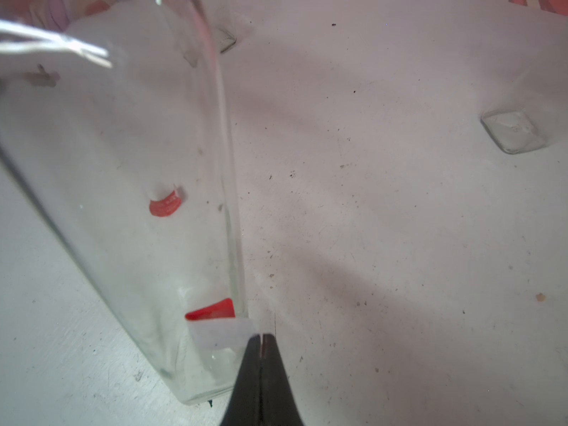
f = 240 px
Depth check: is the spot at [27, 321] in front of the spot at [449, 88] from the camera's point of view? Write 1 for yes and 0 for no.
1

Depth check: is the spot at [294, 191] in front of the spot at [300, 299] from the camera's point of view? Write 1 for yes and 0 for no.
0

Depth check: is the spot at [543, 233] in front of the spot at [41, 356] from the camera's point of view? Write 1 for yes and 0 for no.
0

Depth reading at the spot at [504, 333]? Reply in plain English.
20.5 centimetres, roughly.

